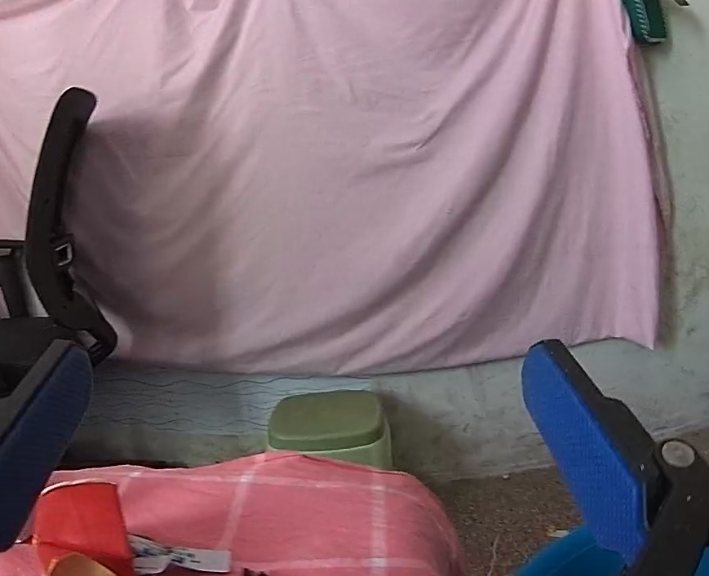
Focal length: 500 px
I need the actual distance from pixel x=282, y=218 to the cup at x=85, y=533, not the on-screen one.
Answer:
87.9 centimetres
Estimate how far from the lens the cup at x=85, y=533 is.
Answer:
23.8 centimetres
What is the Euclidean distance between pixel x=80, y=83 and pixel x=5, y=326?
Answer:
62.9 centimetres
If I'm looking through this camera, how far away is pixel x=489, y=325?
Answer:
107.5 centimetres
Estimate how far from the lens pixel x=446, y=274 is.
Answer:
104.9 centimetres
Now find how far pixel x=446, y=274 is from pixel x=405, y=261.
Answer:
9.4 centimetres
